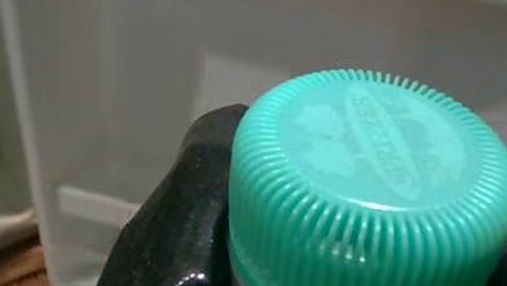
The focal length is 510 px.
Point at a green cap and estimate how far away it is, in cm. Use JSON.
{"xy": [373, 190], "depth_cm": 5.7}
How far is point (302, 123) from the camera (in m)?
0.064
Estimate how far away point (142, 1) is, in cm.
34.7
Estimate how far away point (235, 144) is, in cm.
6.4
